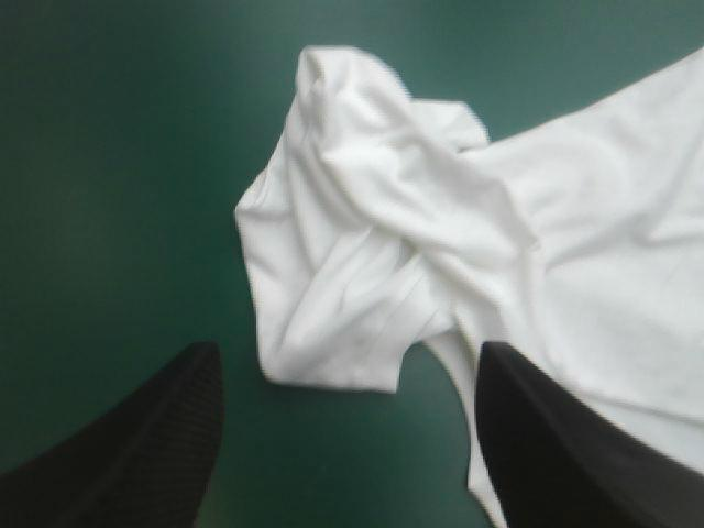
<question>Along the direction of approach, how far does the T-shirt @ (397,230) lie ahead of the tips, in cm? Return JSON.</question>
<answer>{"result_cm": 21.6}</answer>
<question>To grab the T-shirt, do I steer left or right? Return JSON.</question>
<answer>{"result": "right"}</answer>
